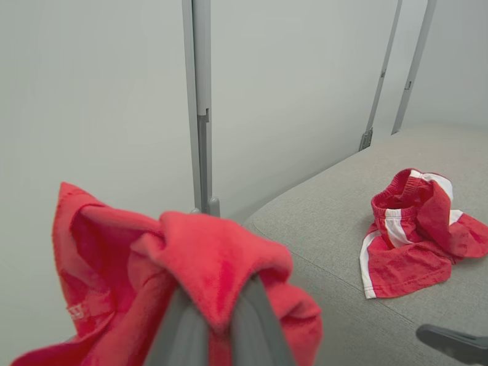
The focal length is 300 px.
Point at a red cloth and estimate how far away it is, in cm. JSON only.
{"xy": [424, 235], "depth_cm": 46.5}
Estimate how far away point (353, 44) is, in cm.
111.3
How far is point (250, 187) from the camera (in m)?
1.006
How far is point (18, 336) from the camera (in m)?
0.599
